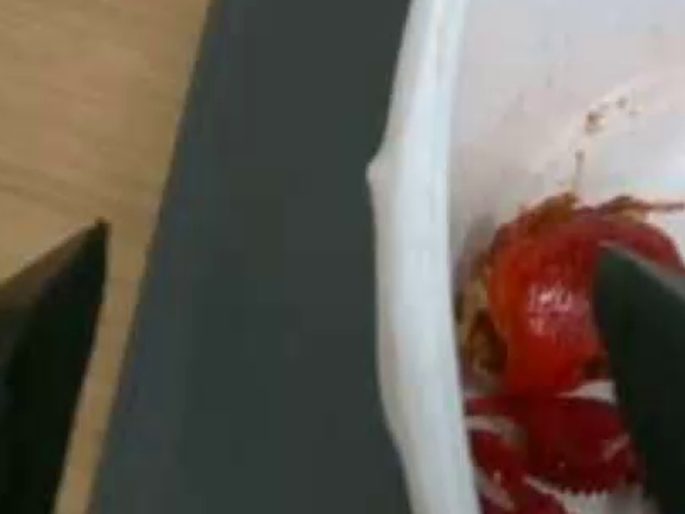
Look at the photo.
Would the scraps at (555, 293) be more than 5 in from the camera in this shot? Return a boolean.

true

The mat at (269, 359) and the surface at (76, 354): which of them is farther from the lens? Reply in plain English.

Between the mat at (269, 359) and the surface at (76, 354), the more distant from the lens is the mat at (269, 359).

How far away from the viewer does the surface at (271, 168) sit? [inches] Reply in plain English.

Relative to the camera, the surface at (271, 168) sits at a depth of 8.1 in.

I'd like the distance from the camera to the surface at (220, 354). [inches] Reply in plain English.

The surface at (220, 354) lies at roughly 7.4 in from the camera.

